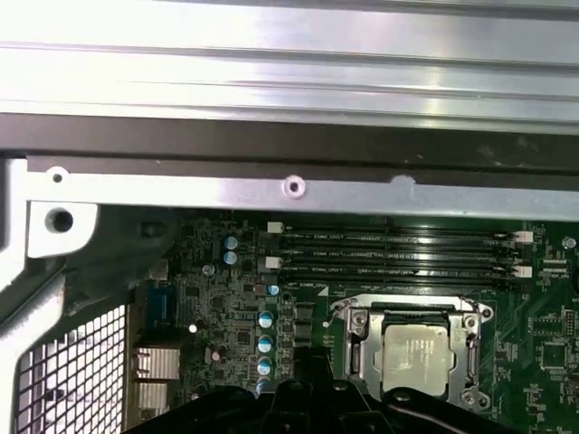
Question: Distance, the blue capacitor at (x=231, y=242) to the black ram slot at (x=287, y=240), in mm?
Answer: around 34 mm

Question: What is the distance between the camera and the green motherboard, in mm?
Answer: around 226 mm

